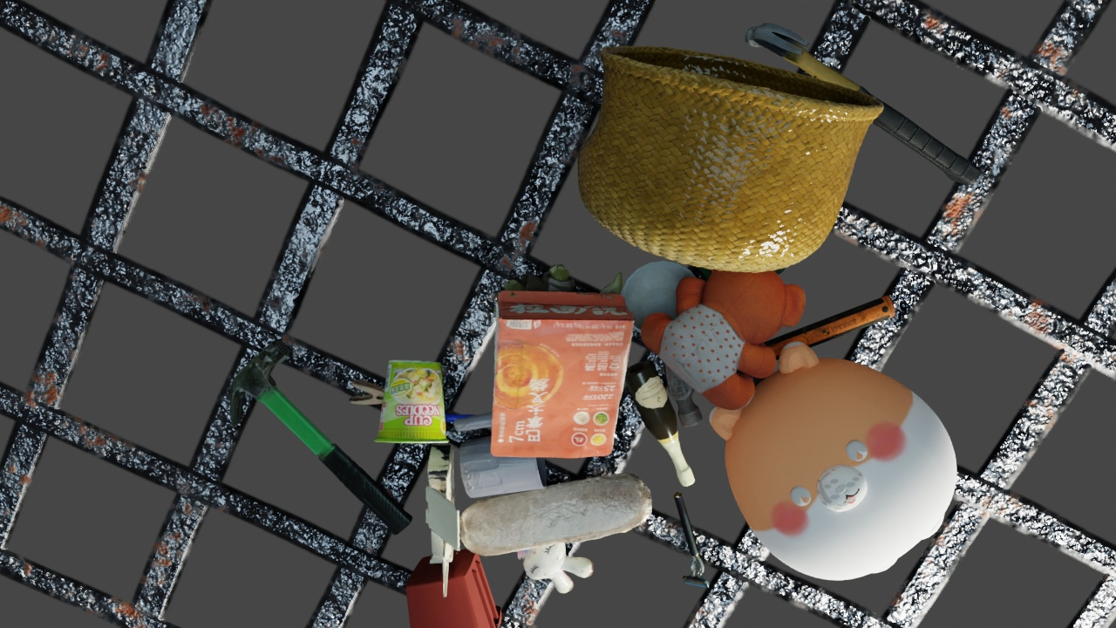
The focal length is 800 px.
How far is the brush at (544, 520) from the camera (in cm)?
111.3
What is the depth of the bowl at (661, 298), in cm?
104.8
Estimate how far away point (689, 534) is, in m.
1.137
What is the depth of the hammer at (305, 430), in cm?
112.6
